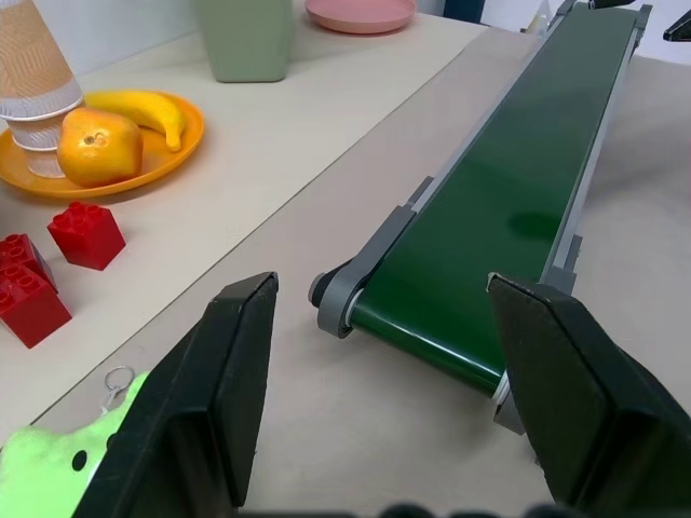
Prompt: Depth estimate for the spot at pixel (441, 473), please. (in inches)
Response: Depth: 8.6 inches.

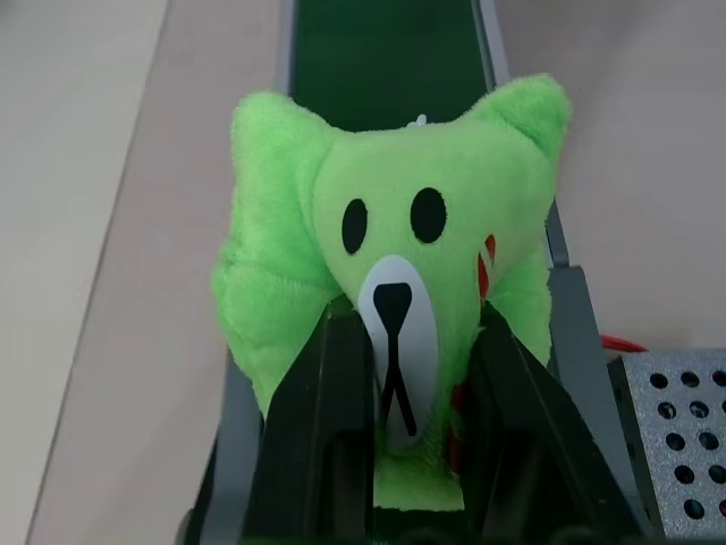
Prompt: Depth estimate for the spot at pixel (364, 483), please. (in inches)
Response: Depth: 2.4 inches.

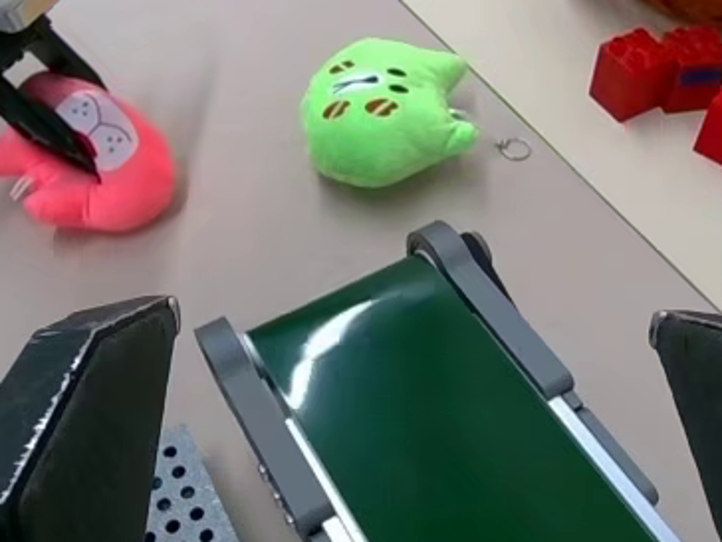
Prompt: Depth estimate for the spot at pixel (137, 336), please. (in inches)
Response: Depth: 3.4 inches.

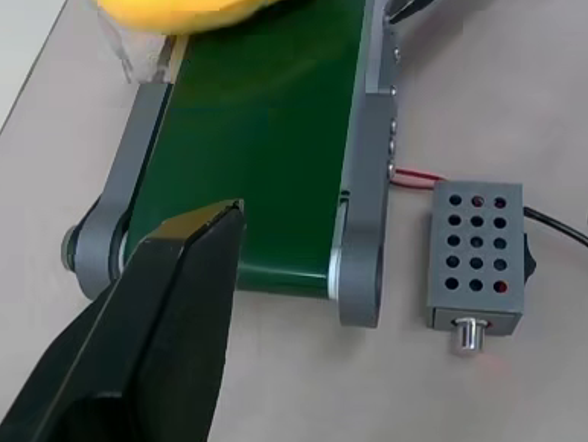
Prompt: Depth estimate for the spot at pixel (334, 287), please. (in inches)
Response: Depth: 8.4 inches.

